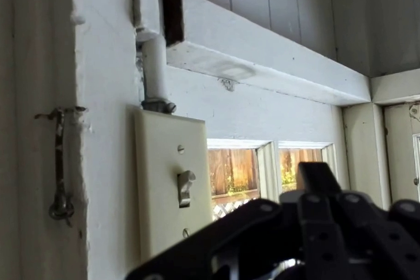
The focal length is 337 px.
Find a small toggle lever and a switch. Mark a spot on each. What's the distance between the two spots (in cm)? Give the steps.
Small toggle lever: at (185, 187), depth ≈ 23.9 cm
Switch: at (163, 141), depth ≈ 23.5 cm
Difference in the image plane ≈ 3.6 cm
Depth difference = 23.9 - 23.5 = 0.4 cm
Total distance = sqrt(difference in the image plane^2 + depth difference^2) = sqrt(3.6^2 + 0.4^2) = 3.6 cm
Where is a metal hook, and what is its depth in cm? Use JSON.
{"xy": [59, 164], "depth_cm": 20.0}
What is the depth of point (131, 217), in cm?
21.7
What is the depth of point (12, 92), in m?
0.227
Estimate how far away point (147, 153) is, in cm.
22.3
